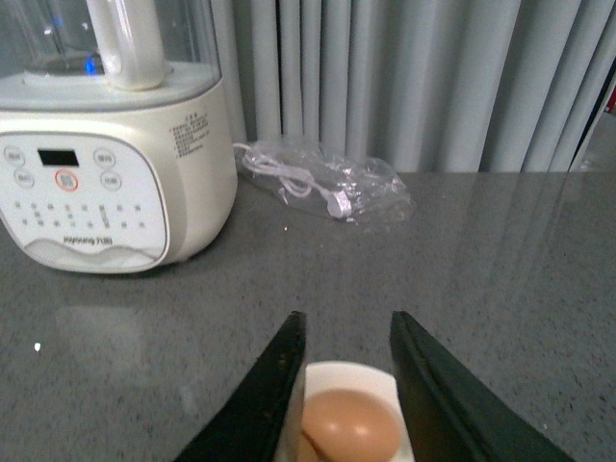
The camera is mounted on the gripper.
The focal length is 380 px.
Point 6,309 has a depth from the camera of 34.2 cm.
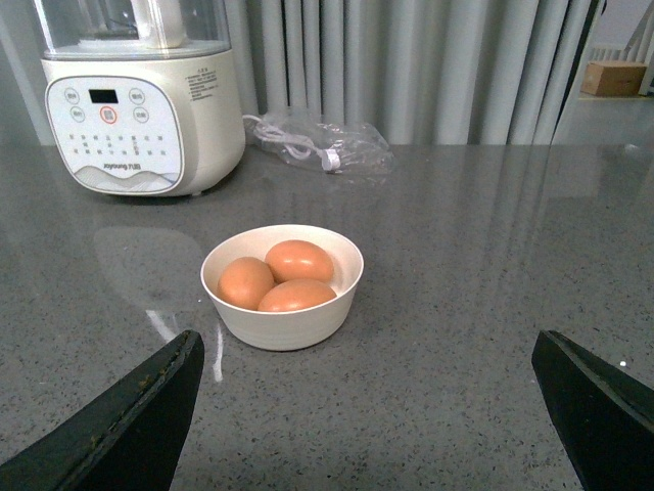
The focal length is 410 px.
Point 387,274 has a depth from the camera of 36.7 cm.
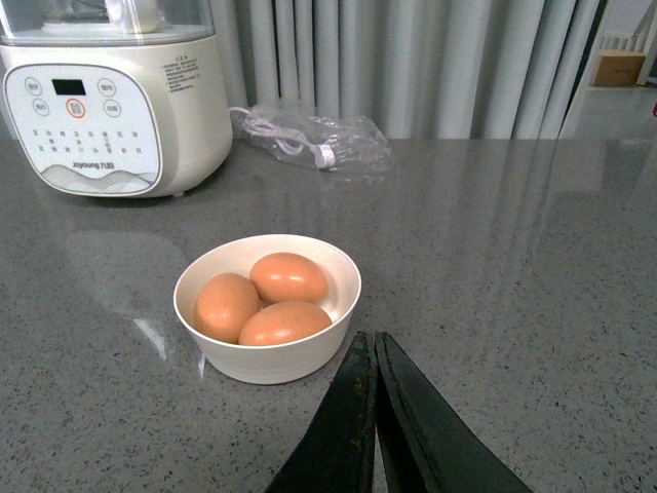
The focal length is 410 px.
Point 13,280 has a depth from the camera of 34.5 cm.
